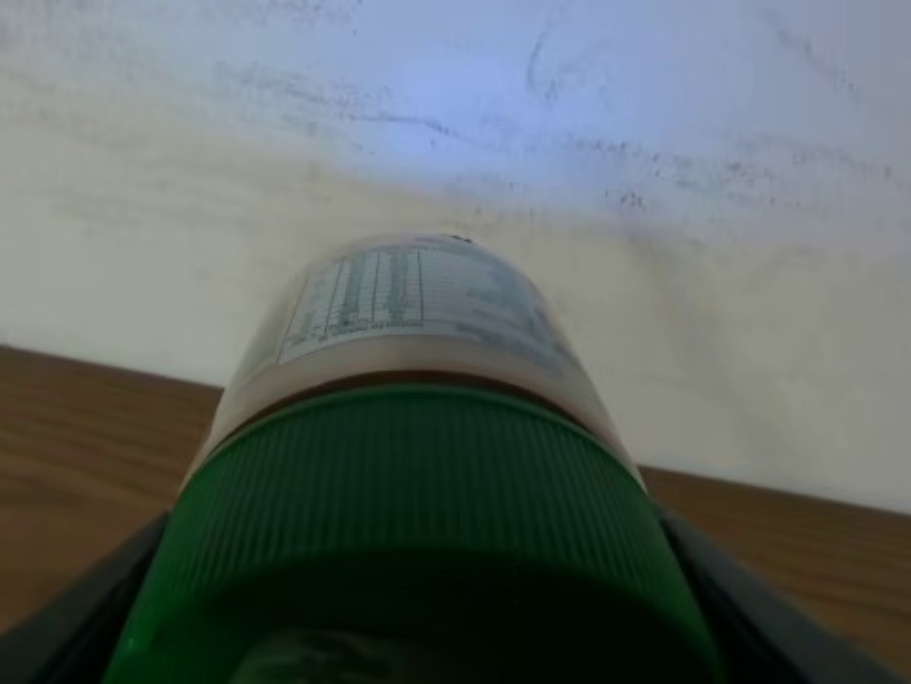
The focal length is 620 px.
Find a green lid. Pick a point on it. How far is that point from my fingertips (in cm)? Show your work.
Where the fingertips would meet: at (400, 565), depth ≈ 9.5 cm
Green lid: at (418, 513), depth ≈ 5.3 cm
Ahead = object depth − fingertip depth = 5.3 − 9.5 = -4.2 cm
Right of the fingertips ≈ 0.2 cm
Down from the fingertips ≈ -2.0 cm
Distance = √(ahead² + right² + down²) = √((-4.2)² + 0.2² + (-2.0)²) = 4.7 cm
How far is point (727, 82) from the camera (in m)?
0.169
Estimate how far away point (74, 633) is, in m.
0.060
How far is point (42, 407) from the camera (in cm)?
25.8
